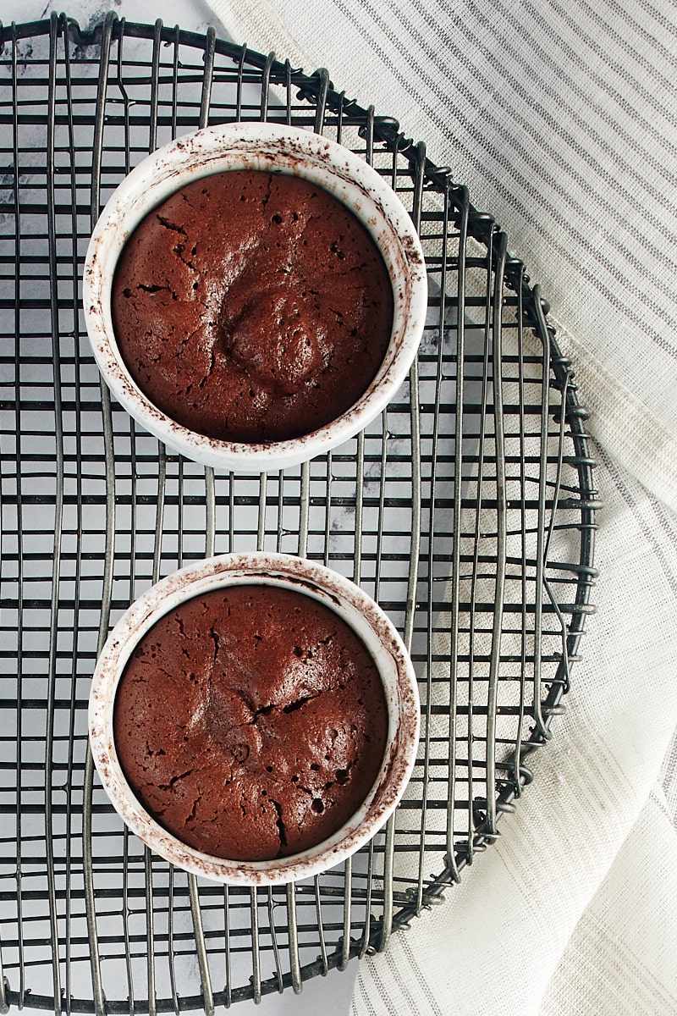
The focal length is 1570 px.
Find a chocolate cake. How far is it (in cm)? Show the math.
Pixel: (252, 306)
Edge pixels: (113, 278), (390, 334)
Size in the image = √((390 − 113)² + (334 − 278)²) = 283 px
Physical size ≈ 7.5 cm
Distance = focal length × physical size / size in the image = 1570 × 7.5 / 283 = 41.6 cm
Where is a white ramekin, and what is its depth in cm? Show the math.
Pixel: (274, 159)
Edge pixels: (253, 123), (265, 471)
Size in the image = √((265 − 253)² + (471 − 123)²) = 348 px
Physical size ≈ 9.2 cm
Distance = focal length × physical size / size in the image = 1570 × 9.2 / 348 = 41.5 cm
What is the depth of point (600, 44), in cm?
48.0
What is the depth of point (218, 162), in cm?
42.6
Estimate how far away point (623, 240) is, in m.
0.481
